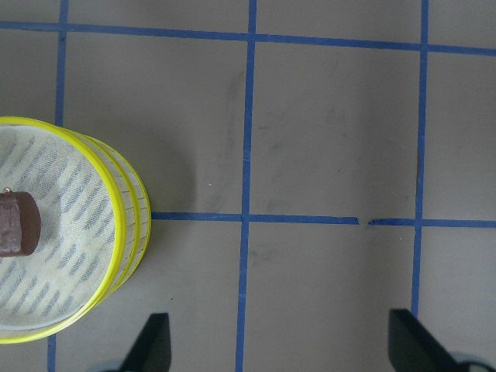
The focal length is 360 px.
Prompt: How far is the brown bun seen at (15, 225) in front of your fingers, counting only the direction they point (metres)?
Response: About 0.177 m.

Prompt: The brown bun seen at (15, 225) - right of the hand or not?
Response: No.

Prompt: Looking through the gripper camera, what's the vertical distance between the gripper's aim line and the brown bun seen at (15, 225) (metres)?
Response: Up: 0.006 m.

